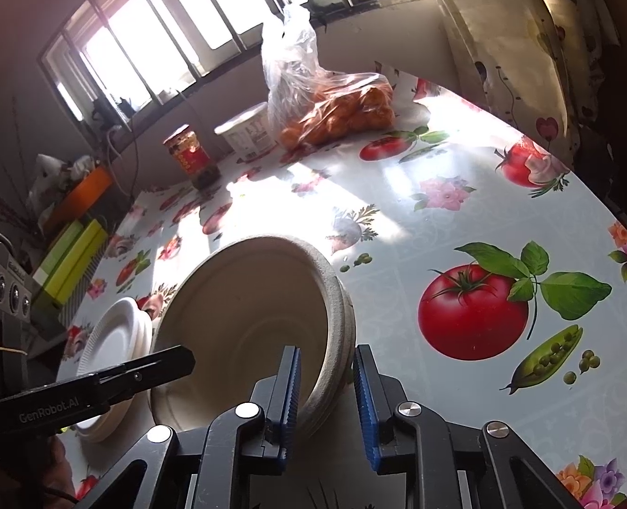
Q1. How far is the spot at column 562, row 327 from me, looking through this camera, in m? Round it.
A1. 0.11 meters from the camera.

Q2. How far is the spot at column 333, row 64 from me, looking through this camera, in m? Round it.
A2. 0.59 meters from the camera.

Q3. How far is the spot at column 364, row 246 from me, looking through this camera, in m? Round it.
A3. 0.23 meters from the camera.

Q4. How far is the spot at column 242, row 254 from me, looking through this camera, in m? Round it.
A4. 0.18 meters from the camera.

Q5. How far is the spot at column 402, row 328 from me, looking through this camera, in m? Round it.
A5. 0.17 meters from the camera.

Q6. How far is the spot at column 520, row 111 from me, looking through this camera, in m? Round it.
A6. 0.35 meters from the camera.

